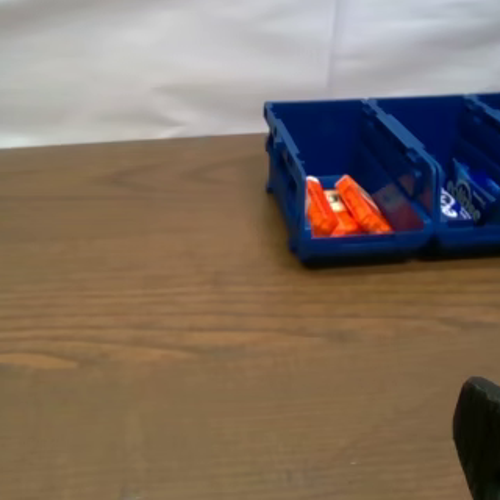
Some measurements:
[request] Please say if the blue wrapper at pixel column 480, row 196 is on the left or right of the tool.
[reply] That's right.
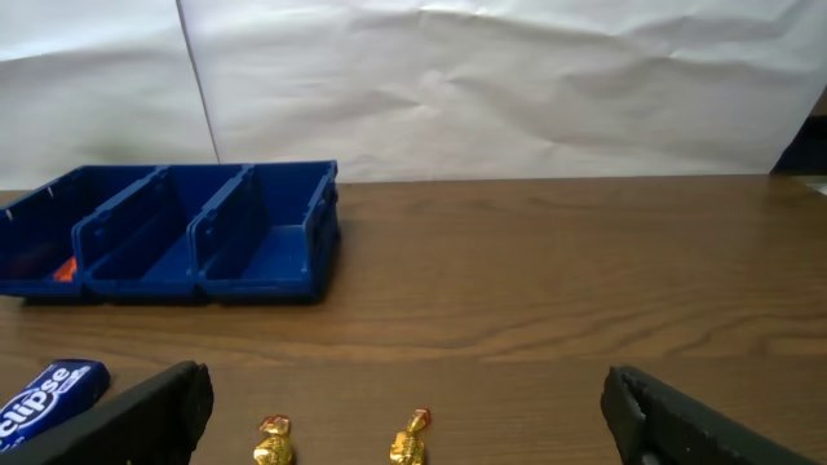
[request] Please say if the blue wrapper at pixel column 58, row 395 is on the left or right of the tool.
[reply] That's left.
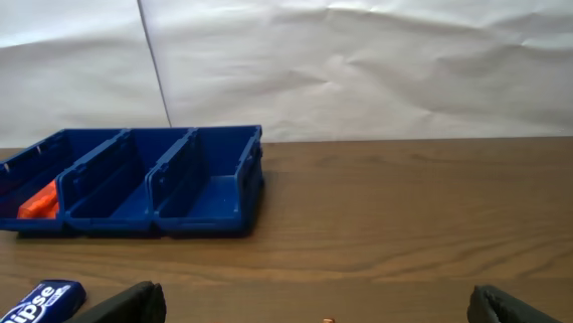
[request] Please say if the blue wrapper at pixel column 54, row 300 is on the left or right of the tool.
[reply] That's left.
